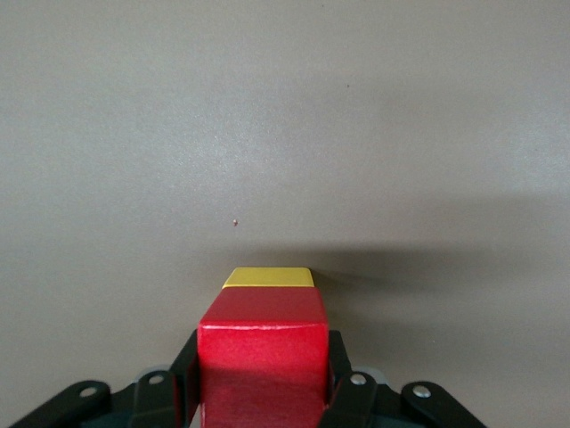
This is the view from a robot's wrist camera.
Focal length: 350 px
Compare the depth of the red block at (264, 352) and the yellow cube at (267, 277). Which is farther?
the yellow cube
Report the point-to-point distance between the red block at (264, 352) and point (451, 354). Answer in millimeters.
165 millimeters
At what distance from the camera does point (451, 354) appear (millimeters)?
232 millimeters
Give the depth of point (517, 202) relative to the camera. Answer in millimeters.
226 millimeters
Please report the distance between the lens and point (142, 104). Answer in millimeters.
221 millimeters
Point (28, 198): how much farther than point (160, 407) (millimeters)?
127 millimeters
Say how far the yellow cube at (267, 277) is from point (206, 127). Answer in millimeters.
104 millimeters
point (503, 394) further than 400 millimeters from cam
no
